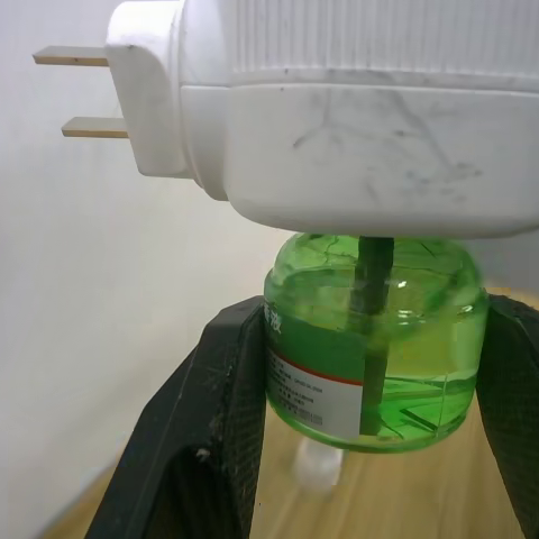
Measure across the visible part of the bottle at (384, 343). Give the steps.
Real span: about 3.8 cm
Opposite edges: (266, 339), (480, 348)
Span in the image = sqrt((480 - 266)^2 + (348 - 339)^2) = 214 px
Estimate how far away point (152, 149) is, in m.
0.067
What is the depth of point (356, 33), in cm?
5.1
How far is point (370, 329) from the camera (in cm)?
6.9
